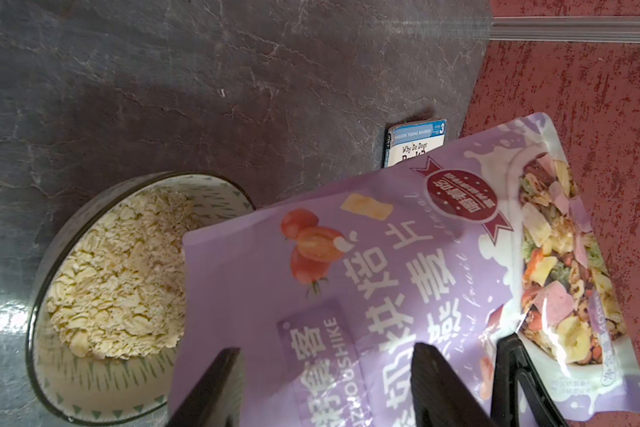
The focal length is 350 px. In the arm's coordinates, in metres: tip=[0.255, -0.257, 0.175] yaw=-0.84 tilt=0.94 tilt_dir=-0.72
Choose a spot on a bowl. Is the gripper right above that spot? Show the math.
Bowl: at (74, 396)
Spot straight below the gripper: (113, 222)
Gap right in the image ≈ -0.034 m
Gap up in the image ≈ -0.059 m
Image right, in the arm's axes = (cos(yaw), sin(yaw)) = (cos(-0.84), sin(-0.84)) = (0.667, -0.745)
Image up, in the arm's axes = (-sin(yaw), cos(yaw)) = (0.745, 0.667)
Move = gap right * image right + gap up * image up = -0.034 * (0.667, -0.745) + (-0.059) * (0.745, 0.667) = (-0.067, -0.014) m
New position = tip + move = (0.255, -0.257) + (-0.067, -0.014) = (0.188, -0.271) m
Length of the move = sqrt((-0.067)^2 + (-0.014)^2) = 0.068 m
Lined up (within 0.02 m)? 0.068 >= 0.02, so no
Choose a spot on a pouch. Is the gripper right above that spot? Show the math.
Pouch: at (401, 277)
Spot straight below the gripper: (113, 222)
Gap right in the image ≈ 0.060 m
Gap up in the image ≈ -0.014 m
Image right, in the arm's axes = (cos(yaw), sin(yaw)) = (cos(-0.84), sin(-0.84)) = (0.667, -0.745)
Image up, in the arm's axes = (-sin(yaw), cos(yaw)) = (0.745, 0.667)
Move = gap right * image right + gap up * image up = 0.060 * (0.667, -0.745) + (-0.014) * (0.745, 0.667) = (0.030, -0.054) m
New position = tip + move = (0.255, -0.257) + (0.030, -0.054) = (0.285, -0.311) m
Length of the move = sqrt(0.030^2 + (-0.054)^2) = 0.062 m
Lined up (within 0.02 m)? 0.062 >= 0.02, so no
